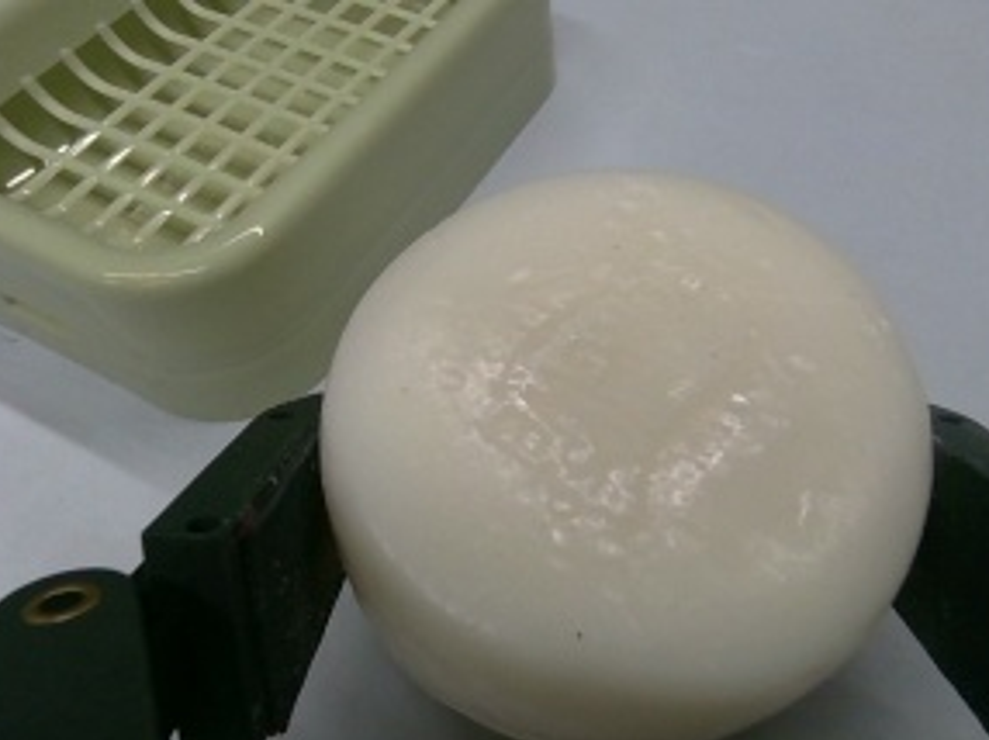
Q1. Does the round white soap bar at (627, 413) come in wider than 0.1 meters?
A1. No

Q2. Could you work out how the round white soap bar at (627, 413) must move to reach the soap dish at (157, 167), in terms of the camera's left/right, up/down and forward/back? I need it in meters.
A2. 0.080 to the left, then 0.046 up, then 0.069 forward

